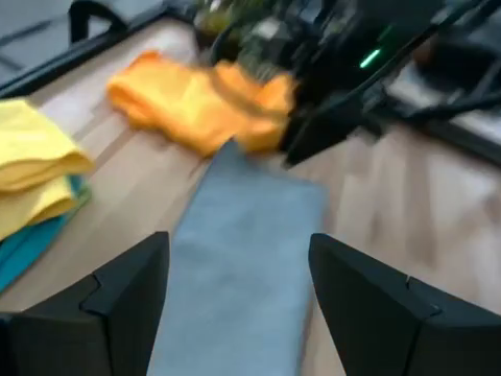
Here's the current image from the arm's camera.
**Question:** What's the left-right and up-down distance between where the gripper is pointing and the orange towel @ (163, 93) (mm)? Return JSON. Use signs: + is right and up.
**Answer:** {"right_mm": -84, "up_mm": 22}

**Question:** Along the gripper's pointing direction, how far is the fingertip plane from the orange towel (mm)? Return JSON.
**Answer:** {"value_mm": 397}

